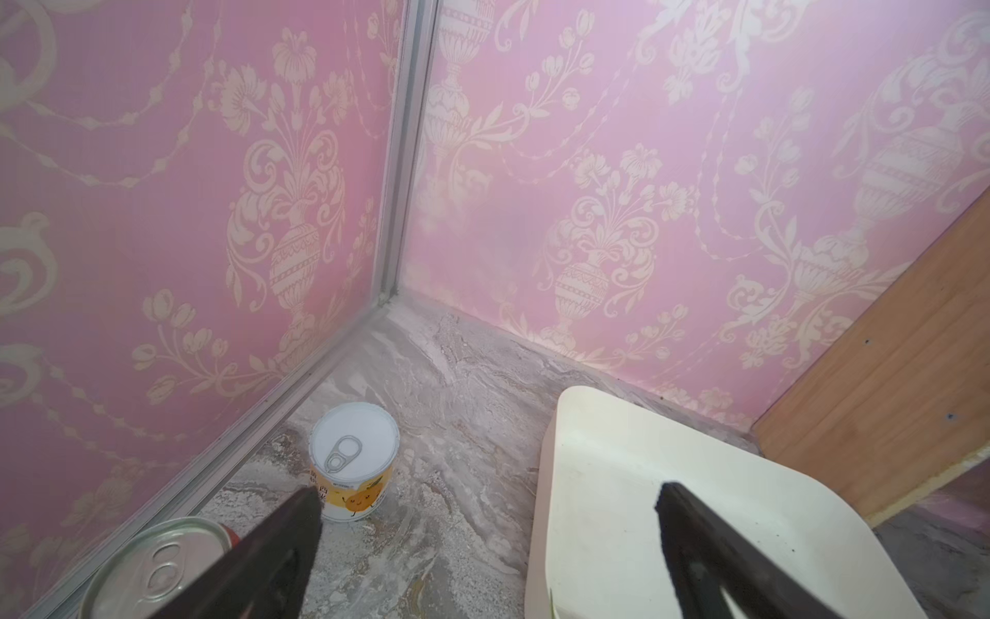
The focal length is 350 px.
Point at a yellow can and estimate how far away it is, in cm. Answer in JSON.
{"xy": [356, 435], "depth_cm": 31.0}
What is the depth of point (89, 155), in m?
0.195
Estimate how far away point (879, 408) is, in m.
0.408
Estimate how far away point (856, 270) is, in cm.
45.4
